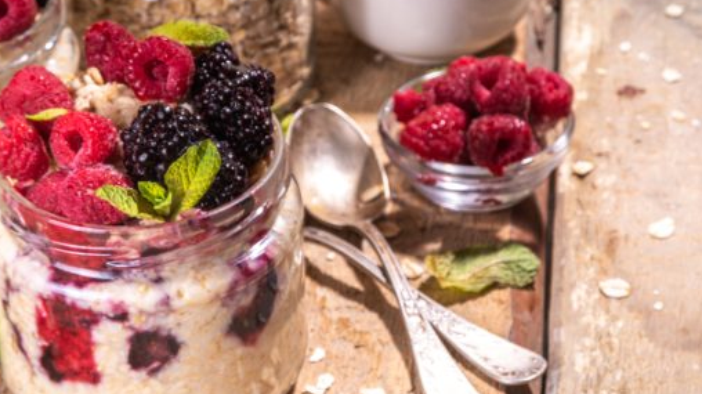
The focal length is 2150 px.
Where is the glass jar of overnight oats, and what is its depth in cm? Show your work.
Position in the image: (152, 314)
Opposite edges: (0, 333), (301, 295)
Apparent size = sqrt((301 - 0)**2 + (333 - 295)**2) = 303 px
Real size ~ 8.6 cm
Depth = focal length * real size / apparent size = 2150 * 8.6 / 303 = 61.0 cm
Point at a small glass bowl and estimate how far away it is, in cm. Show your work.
Position in the image: (473, 177)
Opposite edges: (386, 152), (547, 176)
Apparent size = sqrt((547 - 386)**2 + (176 - 152)**2) = 163 px
Real size ~ 5.4 cm
Depth = focal length * real size / apparent size = 2150 * 5.4 / 163 = 71.2 cm
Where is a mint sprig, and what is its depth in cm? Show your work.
Position in the image: (173, 190)
Opposite edges: (119, 209), (221, 161)
Apparent size = sqrt((221 - 119)**2 + (209 - 161)**2) = 113 px
Real size ~ 3.1 cm
Depth = focal length * real size / apparent size = 2150 * 3.1 / 113 = 59.0 cm
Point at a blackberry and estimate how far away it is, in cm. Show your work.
Position in the image: (159, 140)
Opposite edges: (125, 167), (191, 112)
Apparent size = sqrt((191 - 125)**2 + (167 - 112)**2) = 86 px
Real size ~ 2.4 cm
Depth = focal length * real size / apparent size = 2150 * 2.4 / 86 = 60.0 cm
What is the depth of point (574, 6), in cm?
81.7
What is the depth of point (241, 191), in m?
0.61
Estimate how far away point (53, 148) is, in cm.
60.3
